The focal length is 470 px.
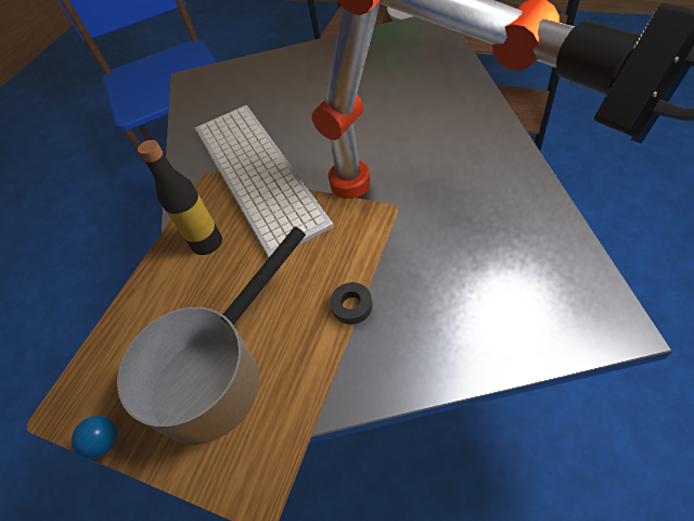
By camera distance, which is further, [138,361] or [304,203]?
[304,203]

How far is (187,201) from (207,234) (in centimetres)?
8.8

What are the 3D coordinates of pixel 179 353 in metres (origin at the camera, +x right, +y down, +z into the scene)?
(-0.265, 0.147, 0.743)

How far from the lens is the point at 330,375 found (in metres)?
0.69

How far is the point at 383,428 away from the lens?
1414mm

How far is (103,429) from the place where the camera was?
64.2 cm

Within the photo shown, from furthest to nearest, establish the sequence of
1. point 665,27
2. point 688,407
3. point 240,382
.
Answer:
point 688,407 > point 240,382 > point 665,27

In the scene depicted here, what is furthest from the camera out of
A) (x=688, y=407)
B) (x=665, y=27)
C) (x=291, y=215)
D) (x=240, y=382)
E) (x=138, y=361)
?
(x=688, y=407)

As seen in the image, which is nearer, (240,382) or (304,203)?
(240,382)

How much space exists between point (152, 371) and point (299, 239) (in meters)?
0.30

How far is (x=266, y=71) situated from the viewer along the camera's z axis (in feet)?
3.88

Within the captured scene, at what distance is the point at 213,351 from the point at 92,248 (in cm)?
155.7

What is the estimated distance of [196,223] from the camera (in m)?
0.80

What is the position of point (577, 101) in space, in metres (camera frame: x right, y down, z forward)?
(1.045, -0.721, 2.132)

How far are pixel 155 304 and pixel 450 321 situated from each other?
1.629ft

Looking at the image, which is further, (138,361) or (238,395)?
(138,361)

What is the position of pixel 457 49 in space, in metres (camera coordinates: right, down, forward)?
(0.264, -0.505, 1.126)

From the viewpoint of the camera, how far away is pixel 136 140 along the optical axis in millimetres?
1777

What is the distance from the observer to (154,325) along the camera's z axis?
677 mm

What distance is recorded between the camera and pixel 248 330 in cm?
75.5

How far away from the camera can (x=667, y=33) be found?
457 mm

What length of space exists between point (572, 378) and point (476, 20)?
489 millimetres

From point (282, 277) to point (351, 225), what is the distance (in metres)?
0.16
